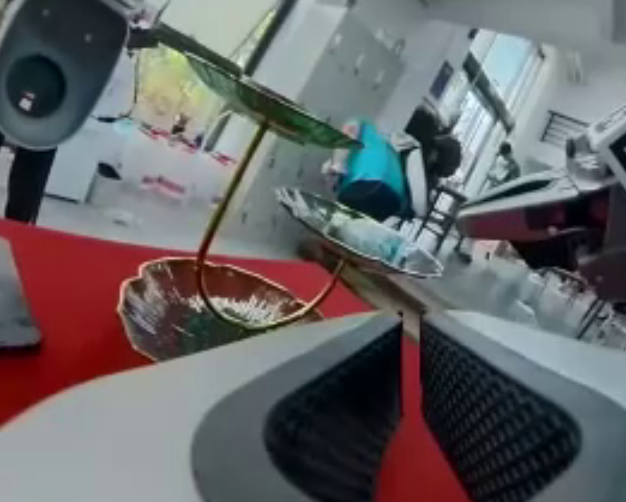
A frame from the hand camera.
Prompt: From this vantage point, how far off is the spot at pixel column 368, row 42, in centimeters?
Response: around 245.9 centimeters

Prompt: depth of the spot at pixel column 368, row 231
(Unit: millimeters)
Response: around 400 millimeters

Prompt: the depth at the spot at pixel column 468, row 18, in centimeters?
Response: around 270.4 centimeters

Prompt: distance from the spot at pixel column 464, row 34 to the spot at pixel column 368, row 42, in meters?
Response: around 1.851 meters

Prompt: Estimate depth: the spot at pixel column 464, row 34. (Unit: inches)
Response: around 134.8 inches

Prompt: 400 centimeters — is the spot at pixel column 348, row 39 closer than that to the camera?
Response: yes

